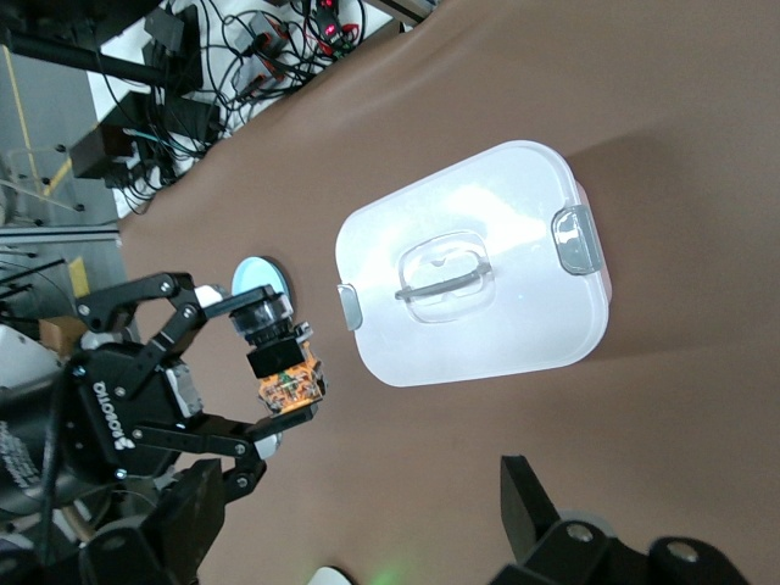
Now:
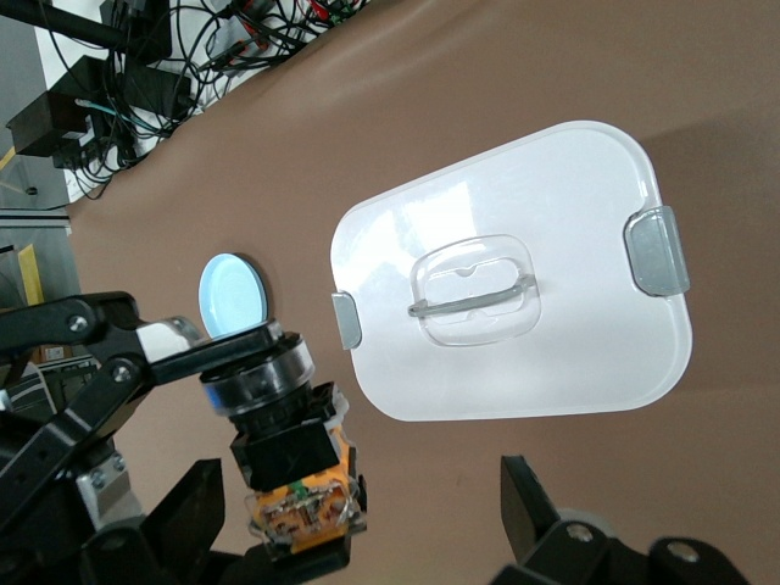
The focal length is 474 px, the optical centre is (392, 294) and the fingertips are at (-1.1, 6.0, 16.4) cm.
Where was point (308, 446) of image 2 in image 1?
[288, 351]
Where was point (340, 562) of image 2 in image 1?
[308, 417]
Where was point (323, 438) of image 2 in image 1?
[296, 347]
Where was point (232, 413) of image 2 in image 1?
[246, 333]
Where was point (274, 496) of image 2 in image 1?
[270, 380]
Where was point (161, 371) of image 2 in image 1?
[208, 312]
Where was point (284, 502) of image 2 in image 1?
[276, 384]
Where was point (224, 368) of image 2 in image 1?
[241, 309]
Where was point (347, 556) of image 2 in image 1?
[312, 415]
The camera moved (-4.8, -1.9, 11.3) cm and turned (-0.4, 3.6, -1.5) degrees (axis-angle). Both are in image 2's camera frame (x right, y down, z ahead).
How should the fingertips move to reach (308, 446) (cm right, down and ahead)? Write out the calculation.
Match in image 1: (288, 351)
Lens distortion: small
With the camera's turn undone = (288, 351) rotated by (0.4, -3.6, 1.5) degrees = (255, 345)
Shift in y = 345 - 446 = -101 px
Pixels from centre = 345 - 294 = 51 px
Depth = (focal length * move down - pixels from centre * move ahead) / shift = (474 * (-1.9) - 51 * 11.3) / (-101) = (-900.6 - 576.3) / (-101) = -1476.9 / (-101) = 14.6 cm
Right of the camera = (x - centre x) * depth / focal length = (308 - 392) * 14.6 / 474 = -2.6 cm
Down from the camera = (y - centre y) * depth / focal length = (446 - 294) * 14.6 / 474 = 4.7 cm
From the fingertips = (right, down, depth) - fingertips = (-2.6, 4.7, 14.6) - (-1.1, 6.0, 16.4) = (-1.5, -1.3, -1.8) cm
If I closed now, would that point be between the fingertips? maybe
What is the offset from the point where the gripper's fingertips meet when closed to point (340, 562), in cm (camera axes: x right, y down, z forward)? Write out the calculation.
Match in image 1: (308, 417)
Lens distortion: small
With the camera's turn undone = (308, 417) rotated by (0.4, -3.6, 1.5) degrees = (274, 412)
Shift in y = 412 - 562 = -150 px
Pixels from centre = 412 - 294 = 118 px
Depth = (focal length * move down - pixels from centre * move ahead) / shift = (474 * (-1.9) - 118 * 11.3) / (-150) = (-900.6 - 1333.4) / (-150) = -2234 / (-150) = 14.9 cm
Right of the camera = (x - centre x) * depth / focal length = (340 - 392) * 14.9 / 474 = -1.6 cm
Down from the camera = (y - centre y) * depth / focal length = (562 - 294) * 14.9 / 474 = 8.4 cm
From the fingertips = (right, down, depth) - fingertips = (-1.6, 8.4, 14.9) - (-1.1, 6.0, 16.4) = (-0.5, 2.4, -1.5) cm
If I closed now, would that point be between the fingertips? no
